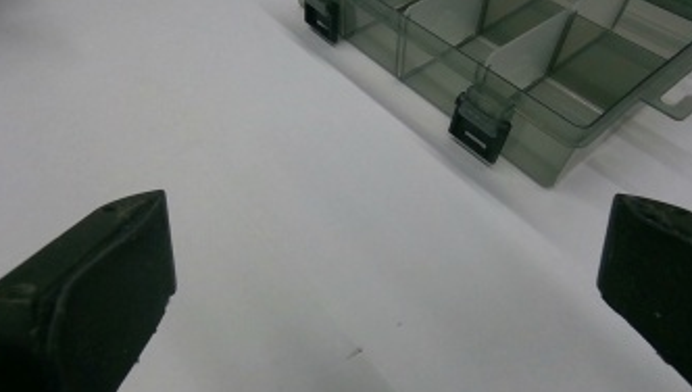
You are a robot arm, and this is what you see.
distance from camera to the box located at (574, 78)? No need to be exact. -> Roughly 24 cm from the viewpoint.
Is the point at (167, 280) less than 11 cm away from where the picture was taken? Return a boolean. -> True
The box located at (574, 78) to the point at (299, 253), how far? No need to be exact. -> Somewhere around 17 cm.
Please determine whether the point at (570, 71) is closer to the camera than the point at (528, 332). Return a boolean. -> False
Please compare the point at (96, 13) and the point at (299, 253) and say which is nearer to the camera. -> That would be the point at (299, 253).
What's the camera depth reading for the point at (186, 21)? No need to be exact. -> Looks like 28 cm.
depth of the point at (163, 76)
No need to be exact. -> 25 cm or so.
Could you work out the distance between the point at (570, 71) and the point at (96, 13)? No need to be exact. -> I get 29 cm.
